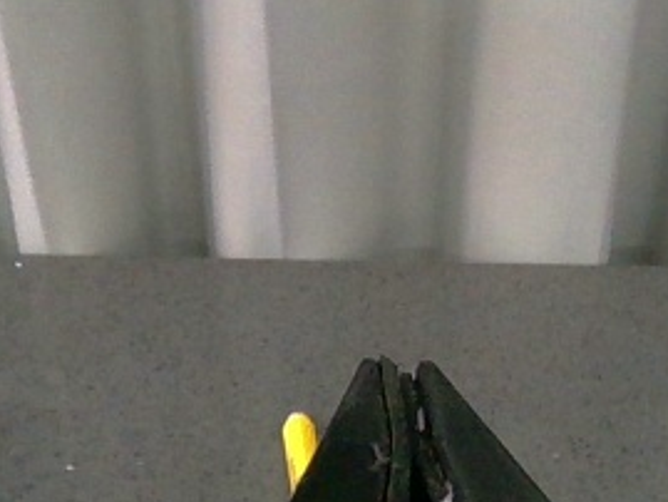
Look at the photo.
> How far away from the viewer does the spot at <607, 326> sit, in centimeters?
58
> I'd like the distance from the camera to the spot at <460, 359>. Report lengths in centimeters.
56
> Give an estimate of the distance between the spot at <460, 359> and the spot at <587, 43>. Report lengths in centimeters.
19
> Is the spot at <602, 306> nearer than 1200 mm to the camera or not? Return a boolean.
True
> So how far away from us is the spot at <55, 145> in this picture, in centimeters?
60
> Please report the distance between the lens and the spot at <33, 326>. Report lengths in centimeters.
58
